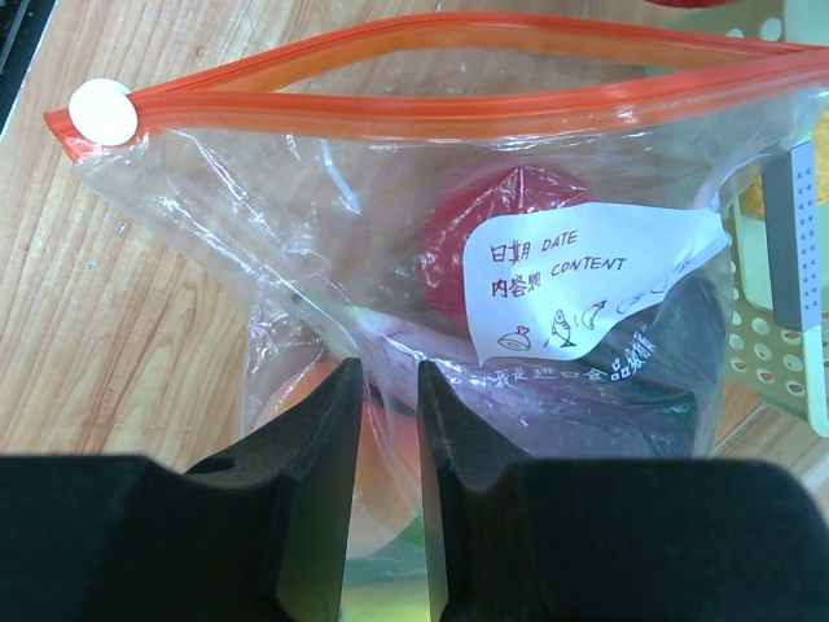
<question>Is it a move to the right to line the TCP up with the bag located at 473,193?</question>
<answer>Yes</answer>
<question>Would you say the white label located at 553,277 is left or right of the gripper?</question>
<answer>right</answer>
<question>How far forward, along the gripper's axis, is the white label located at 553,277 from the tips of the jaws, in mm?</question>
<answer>22</answer>
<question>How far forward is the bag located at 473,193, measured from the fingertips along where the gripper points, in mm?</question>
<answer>44</answer>
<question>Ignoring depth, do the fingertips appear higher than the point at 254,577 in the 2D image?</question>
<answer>Yes</answer>
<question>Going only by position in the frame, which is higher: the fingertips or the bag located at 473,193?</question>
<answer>The bag located at 473,193</answer>
